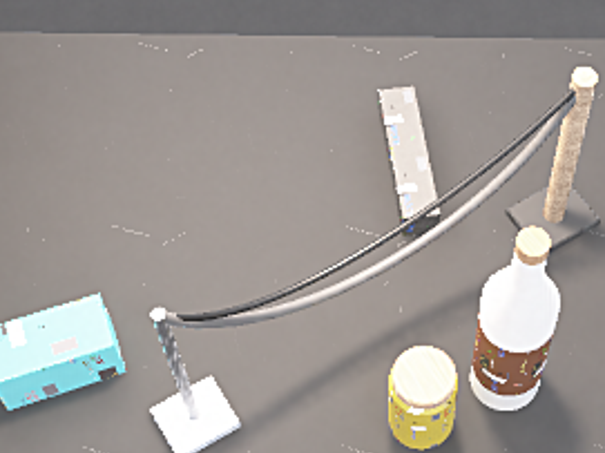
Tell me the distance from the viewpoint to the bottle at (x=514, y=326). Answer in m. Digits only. 1.14
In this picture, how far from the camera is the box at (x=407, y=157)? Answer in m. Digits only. 1.43
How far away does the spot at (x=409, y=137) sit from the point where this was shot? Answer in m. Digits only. 1.45
